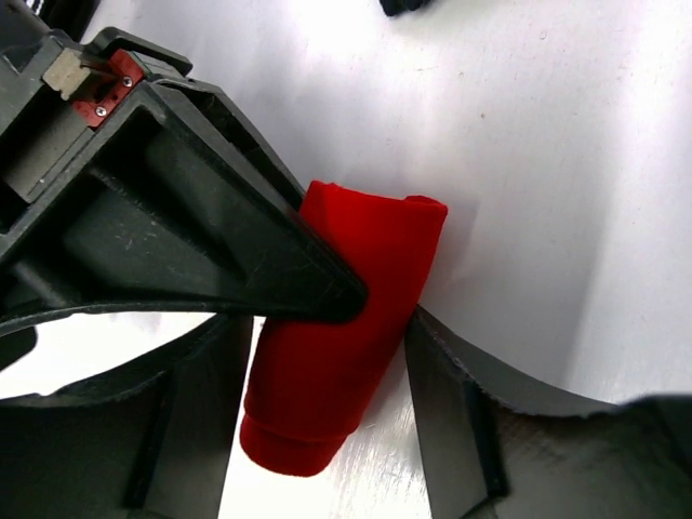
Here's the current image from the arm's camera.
1. between the spot at (207,290) and the spot at (487,297) which is further from camera
Answer in JSON.
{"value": "spot at (487,297)"}
2. Measure how far the spot at (261,177) and the spot at (308,364) are from each other. (Unit: cm) Answer in JSON.
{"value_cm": 6}
3. Pick the farther one: the spot at (502,87) or the spot at (261,177). Answer in JSON.
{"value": "spot at (502,87)"}
4. Order the spot at (162,98) and the spot at (308,364) by distance to the camera: which is closest? Answer in JSON.
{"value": "spot at (162,98)"}
5. How far from the camera would you say the spot at (245,47) is? (Unit: cm) Answer in JSON.
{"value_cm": 21}
